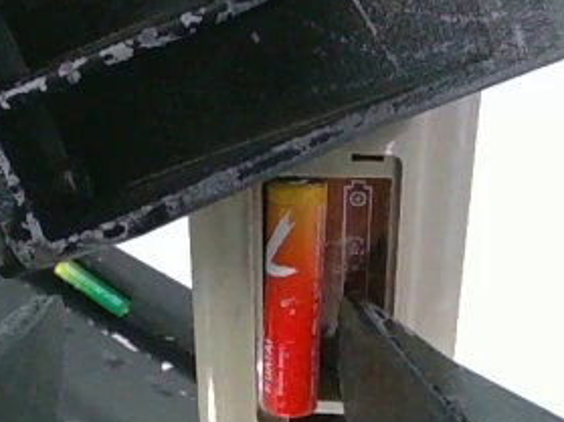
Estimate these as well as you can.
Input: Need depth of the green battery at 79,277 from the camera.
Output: 0.408 m from the camera.
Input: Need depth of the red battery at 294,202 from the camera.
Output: 0.134 m from the camera.
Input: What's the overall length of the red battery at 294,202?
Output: Looks like 0.043 m.
